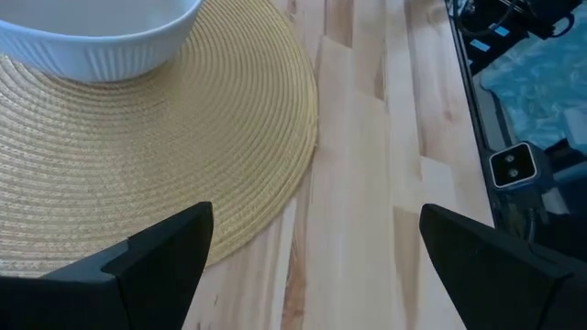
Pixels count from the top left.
How much further from the lens than the spot at pixel x=317, y=298 is the spot at pixel x=514, y=72? Use meters. Leave out the unit. 1.93
How far apart are the spot at pixel x=496, y=85 and the spot at pixel x=514, y=72 in real space, point to point? Use meters. Leave out the unit. 0.14
How far does the spot at pixel x=171, y=253 lie from the point of view of this shot? Use meters. Leave out the unit. 0.08
In terms of distance from the camera, does the spot at pixel x=207, y=235 exceed the spot at pixel x=496, y=85? Write 1 for yes and 0 for no. 0
closer to camera: the spot at pixel x=529, y=280 or the spot at pixel x=115, y=173? spot at pixel x=529, y=280
So how far is the spot at pixel x=115, y=173 from the spot at pixel x=207, y=235? Use meters. Leave out the unit. 0.13
